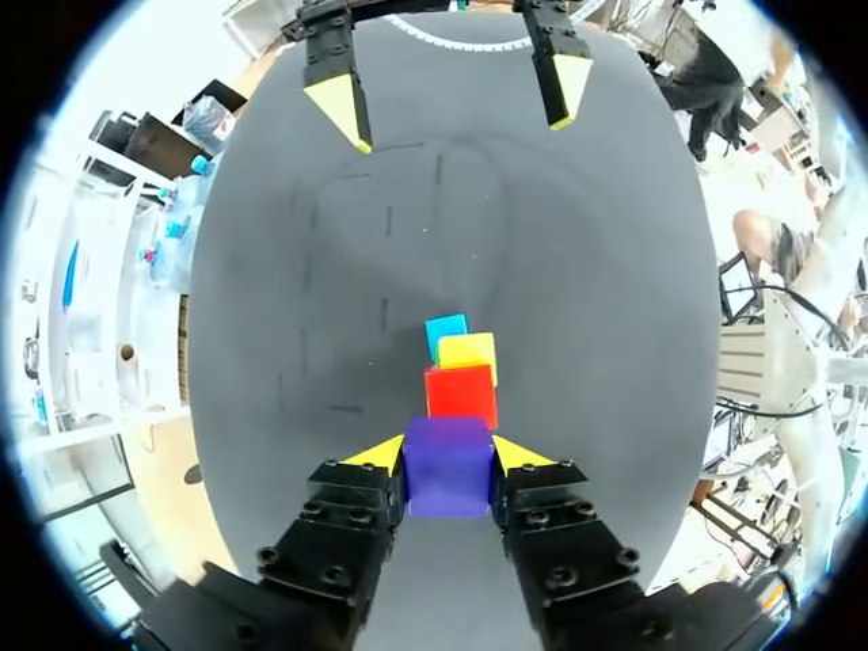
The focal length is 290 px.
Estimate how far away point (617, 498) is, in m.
0.230
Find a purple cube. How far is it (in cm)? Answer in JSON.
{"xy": [448, 450], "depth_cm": 8.4}
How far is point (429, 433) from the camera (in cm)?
9.8
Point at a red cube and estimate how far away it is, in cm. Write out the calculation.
Position in the image: (456, 392)
Edges: (427, 400), (495, 396)
Apparent span = √((495 − 427)² + (400 − 396)²) = 68 px
Real span ≈ 3.1 cm
Depth = focal length × real span ÷ apparent span = 290 × 3.1 ÷ 68 = 13.2 cm
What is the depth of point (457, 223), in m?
0.247
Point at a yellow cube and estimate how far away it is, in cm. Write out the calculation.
Position in the image: (459, 351)
Edges: (437, 359), (495, 359)
Apparent span = 495 − 437 = 58 px
Real span ≈ 3.2 cm
Depth = focal length × real span ÷ apparent span = 290 × 3.2 ÷ 58 = 16.0 cm
